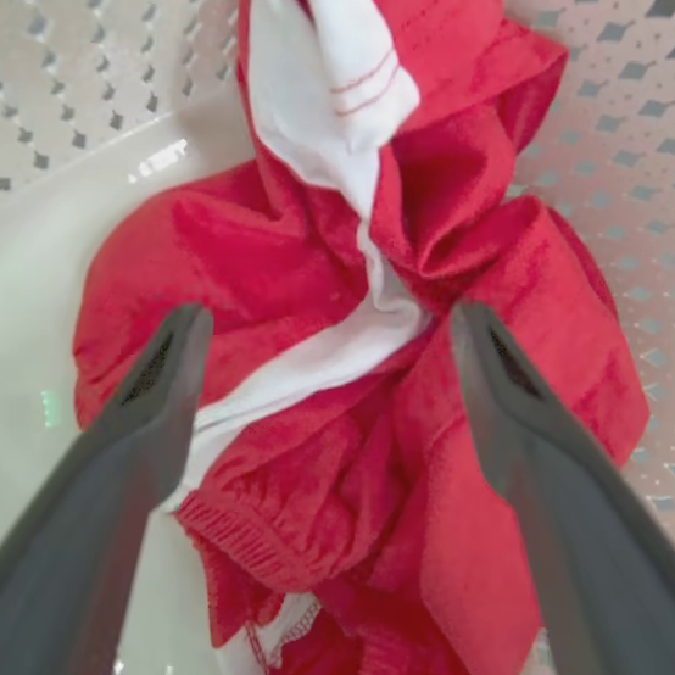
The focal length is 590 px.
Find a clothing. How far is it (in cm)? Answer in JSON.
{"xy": [279, 246], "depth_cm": 17.0}
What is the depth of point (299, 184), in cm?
16.1
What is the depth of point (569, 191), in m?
0.198
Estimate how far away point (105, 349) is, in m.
0.172
